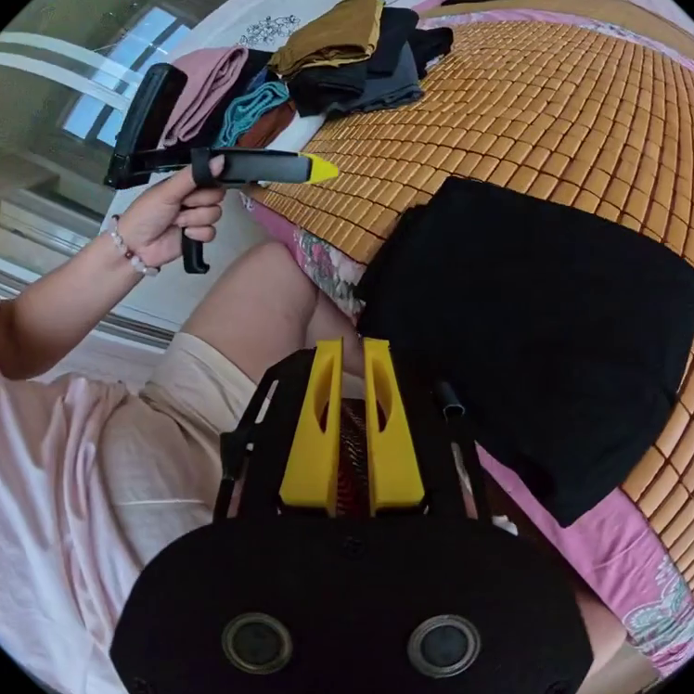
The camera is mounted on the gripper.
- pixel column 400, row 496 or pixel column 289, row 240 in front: pixel column 400, row 496
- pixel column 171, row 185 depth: 163 mm
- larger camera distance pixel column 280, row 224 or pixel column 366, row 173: pixel column 280, row 224
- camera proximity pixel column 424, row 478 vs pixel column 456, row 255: pixel column 424, row 478
